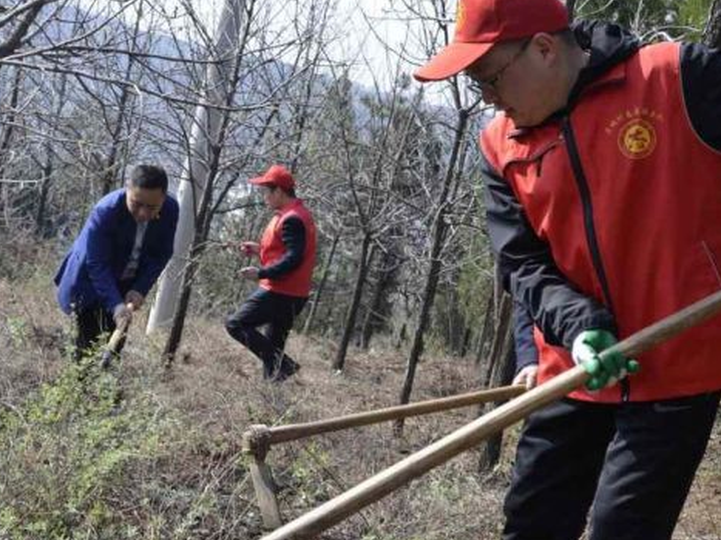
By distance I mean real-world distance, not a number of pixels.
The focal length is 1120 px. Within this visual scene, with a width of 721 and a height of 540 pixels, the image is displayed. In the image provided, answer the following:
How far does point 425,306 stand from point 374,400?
1868 mm

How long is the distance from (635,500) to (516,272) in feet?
2.27

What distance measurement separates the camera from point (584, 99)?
283 cm

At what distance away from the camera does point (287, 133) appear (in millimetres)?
10930

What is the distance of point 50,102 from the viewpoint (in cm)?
1013

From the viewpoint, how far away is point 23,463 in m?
3.71

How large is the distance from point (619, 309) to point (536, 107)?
548 mm

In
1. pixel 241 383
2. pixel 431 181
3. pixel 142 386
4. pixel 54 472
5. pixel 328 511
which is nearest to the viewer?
pixel 328 511

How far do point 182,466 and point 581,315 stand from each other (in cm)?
264

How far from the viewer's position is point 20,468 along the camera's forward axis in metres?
3.69

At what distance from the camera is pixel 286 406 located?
626 cm

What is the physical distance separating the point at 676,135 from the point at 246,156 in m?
6.49

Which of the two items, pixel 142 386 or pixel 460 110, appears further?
pixel 460 110

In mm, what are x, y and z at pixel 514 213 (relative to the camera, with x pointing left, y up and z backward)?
(-411, 149, -2993)

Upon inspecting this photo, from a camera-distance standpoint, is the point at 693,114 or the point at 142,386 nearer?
the point at 693,114

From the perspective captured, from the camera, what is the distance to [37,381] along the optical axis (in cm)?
558

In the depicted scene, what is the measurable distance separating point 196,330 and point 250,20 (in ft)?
17.2

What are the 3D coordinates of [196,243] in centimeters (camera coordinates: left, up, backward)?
(131, 21, -891)

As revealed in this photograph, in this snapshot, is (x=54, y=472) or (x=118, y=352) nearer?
(x=54, y=472)

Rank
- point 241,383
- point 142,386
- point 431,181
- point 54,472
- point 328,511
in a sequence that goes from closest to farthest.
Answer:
1. point 328,511
2. point 54,472
3. point 142,386
4. point 241,383
5. point 431,181

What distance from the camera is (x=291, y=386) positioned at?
27.3 feet

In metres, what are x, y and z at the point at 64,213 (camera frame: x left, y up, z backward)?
(4.86, 0.92, -18.30)

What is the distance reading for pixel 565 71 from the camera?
9.32 feet
